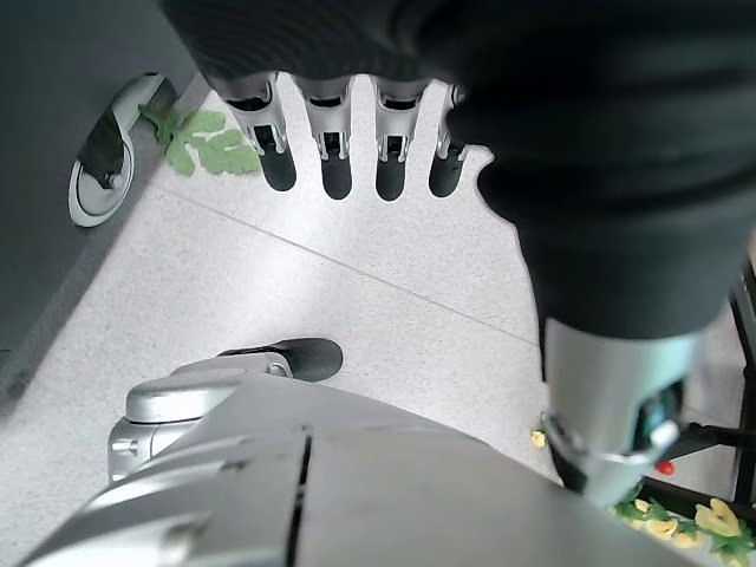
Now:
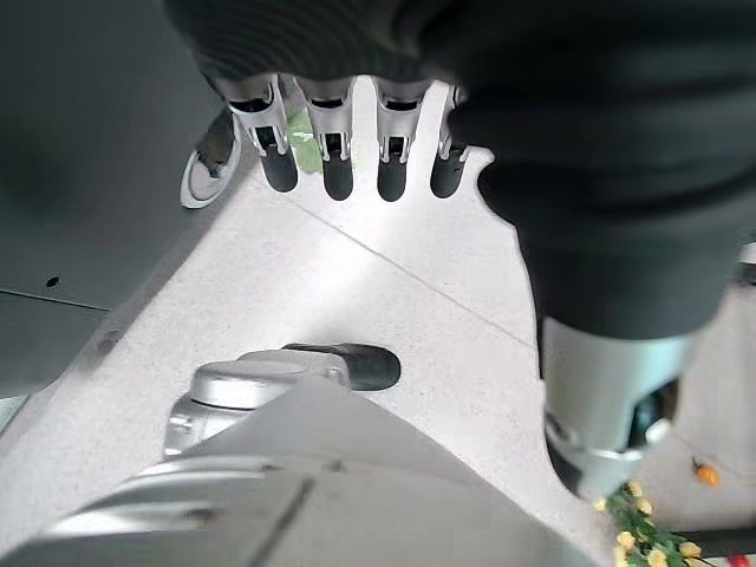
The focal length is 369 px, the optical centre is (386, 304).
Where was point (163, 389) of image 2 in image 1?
[92, 423]
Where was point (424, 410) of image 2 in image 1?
[372, 390]
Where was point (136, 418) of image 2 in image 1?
[67, 459]
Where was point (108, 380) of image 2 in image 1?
[27, 426]
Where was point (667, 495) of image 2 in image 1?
hidden
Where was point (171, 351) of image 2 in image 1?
[94, 382]
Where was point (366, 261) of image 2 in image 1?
[292, 255]
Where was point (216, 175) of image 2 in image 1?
[110, 186]
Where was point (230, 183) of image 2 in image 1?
[130, 194]
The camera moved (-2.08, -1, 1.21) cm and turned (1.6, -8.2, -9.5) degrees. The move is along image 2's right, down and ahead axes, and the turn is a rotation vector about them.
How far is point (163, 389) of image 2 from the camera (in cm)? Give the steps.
Same point in image 1: (92, 423)
Lens distortion: small
With the camera's turn undone = (92, 423) rotated by (-1.6, 8.2, 9.5) degrees = (154, 381)
Disparity in x = 154 - 163 = -9 px, too small to triangulate
Depth by eye ≈ 53.8 cm
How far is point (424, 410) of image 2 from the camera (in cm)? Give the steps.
Same point in image 1: (372, 390)
Lens distortion: small
With the camera's turn undone = (372, 390) rotated by (-1.6, 8.2, 9.5) degrees = (410, 402)
Disparity in x = 410 - 424 = -14 px
Pixels from centre = 410 - 386 = 24 px
Depth = (focal length × move right - pixels from centre × move ahead) / disparity = (369 × (-2.08) - 24 × 1.21) / (-14) = (-767.52 - 29.04) / (-14) = -796.56 / (-14) = 56.9 cm
